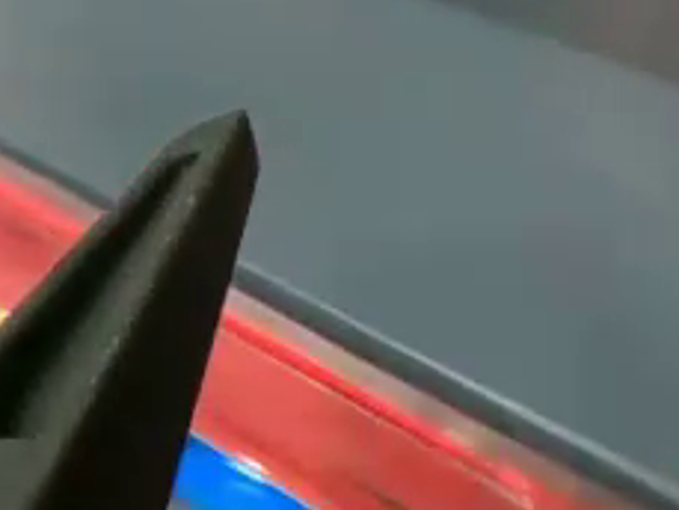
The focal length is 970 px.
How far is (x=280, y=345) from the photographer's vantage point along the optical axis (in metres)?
0.268

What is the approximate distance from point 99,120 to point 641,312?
0.173 metres

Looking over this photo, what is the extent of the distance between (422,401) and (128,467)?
0.154 meters

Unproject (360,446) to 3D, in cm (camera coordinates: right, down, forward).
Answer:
(0.6, 4.8, 25.5)

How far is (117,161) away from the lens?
0.981ft

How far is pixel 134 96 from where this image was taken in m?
0.317

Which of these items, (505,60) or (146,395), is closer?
(146,395)

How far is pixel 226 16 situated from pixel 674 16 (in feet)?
0.495

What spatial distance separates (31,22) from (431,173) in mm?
157

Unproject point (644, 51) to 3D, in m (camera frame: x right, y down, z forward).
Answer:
(0.097, -0.065, 0.297)

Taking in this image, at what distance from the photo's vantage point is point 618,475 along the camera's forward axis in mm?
211

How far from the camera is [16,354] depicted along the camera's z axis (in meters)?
0.092

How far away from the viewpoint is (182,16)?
1.123ft

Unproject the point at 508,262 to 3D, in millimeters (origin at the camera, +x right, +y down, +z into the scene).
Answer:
(44, 2, 252)

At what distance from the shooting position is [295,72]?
0.314 meters

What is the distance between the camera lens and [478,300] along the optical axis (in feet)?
0.808

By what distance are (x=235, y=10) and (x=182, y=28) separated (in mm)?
18

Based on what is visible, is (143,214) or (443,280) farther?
(443,280)

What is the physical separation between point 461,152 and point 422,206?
0.076ft

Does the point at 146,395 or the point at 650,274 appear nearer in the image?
the point at 146,395

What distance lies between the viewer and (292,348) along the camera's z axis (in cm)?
26.6
